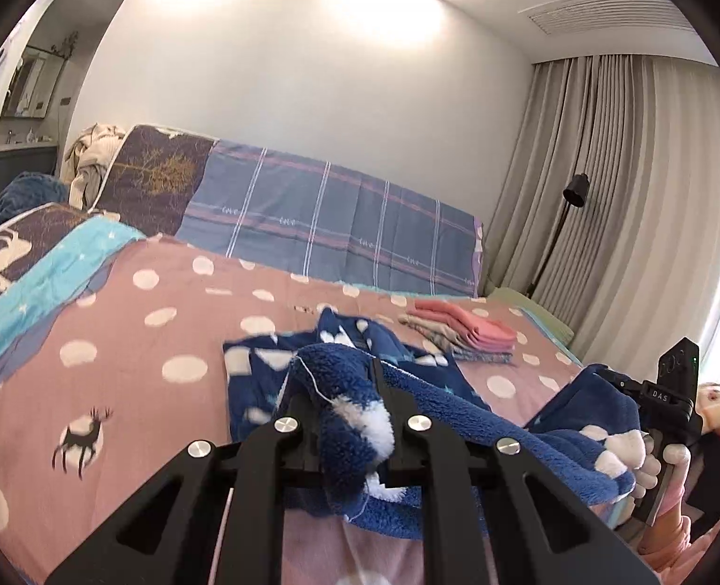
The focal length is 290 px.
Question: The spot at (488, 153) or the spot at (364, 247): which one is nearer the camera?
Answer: the spot at (364, 247)

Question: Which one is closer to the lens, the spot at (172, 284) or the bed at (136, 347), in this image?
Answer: the bed at (136, 347)

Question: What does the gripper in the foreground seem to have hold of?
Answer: It is holding a fuzzy blue cloth with white patches.

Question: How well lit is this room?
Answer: Brightly lit from the ceiling

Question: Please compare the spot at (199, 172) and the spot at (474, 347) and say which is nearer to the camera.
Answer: the spot at (474, 347)

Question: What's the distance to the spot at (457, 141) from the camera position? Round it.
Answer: 147 cm

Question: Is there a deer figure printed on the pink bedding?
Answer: Yes, a dark deer figure is printed on the pink bedding.

